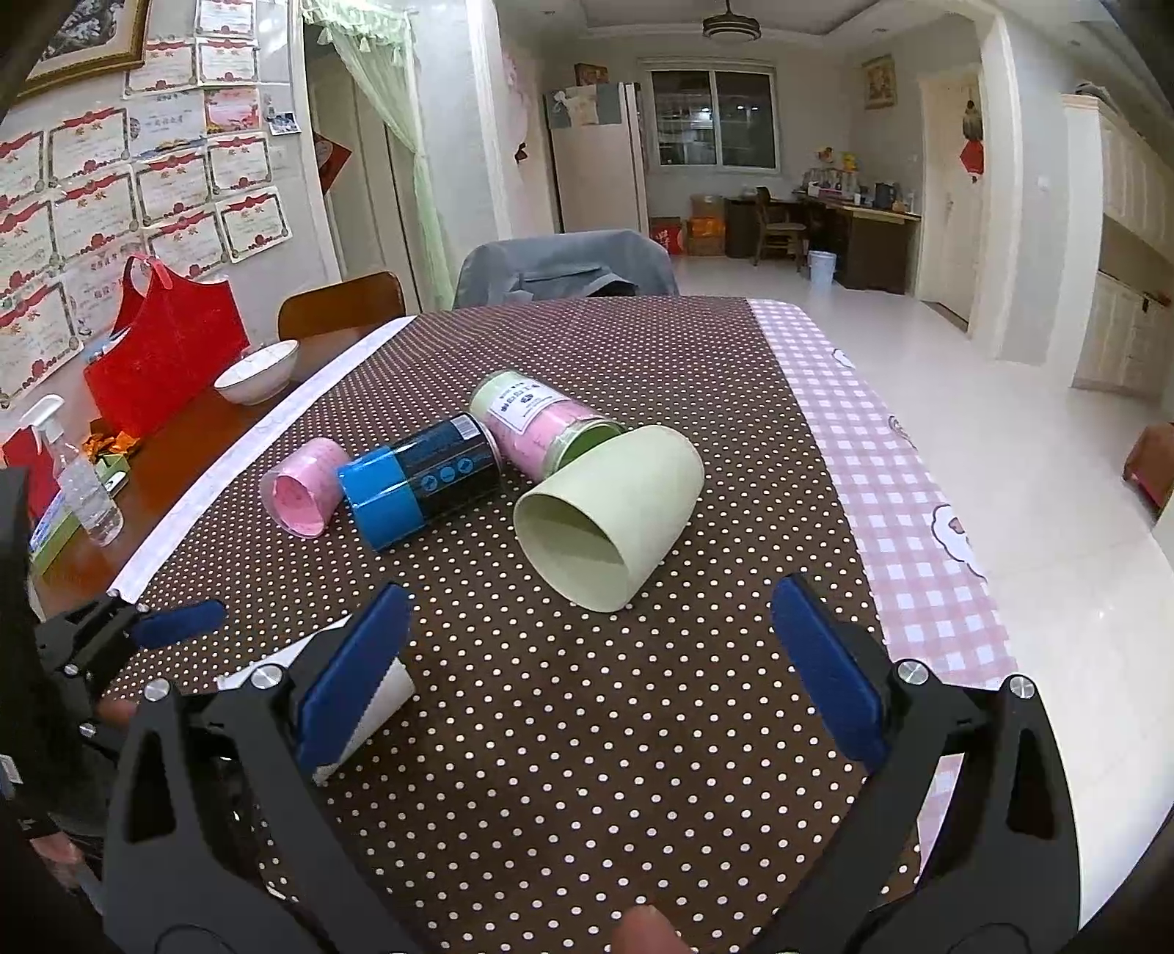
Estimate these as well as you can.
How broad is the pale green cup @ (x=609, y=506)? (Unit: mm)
About 72 mm
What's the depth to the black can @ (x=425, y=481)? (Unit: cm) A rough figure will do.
About 29 cm
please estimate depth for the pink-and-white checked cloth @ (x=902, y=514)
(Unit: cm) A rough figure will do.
About 27 cm
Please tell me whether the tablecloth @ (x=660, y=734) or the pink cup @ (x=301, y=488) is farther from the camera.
The pink cup
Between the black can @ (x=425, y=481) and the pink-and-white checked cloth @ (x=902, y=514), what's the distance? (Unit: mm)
About 341 mm
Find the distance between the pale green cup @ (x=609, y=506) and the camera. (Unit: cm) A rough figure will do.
About 21 cm
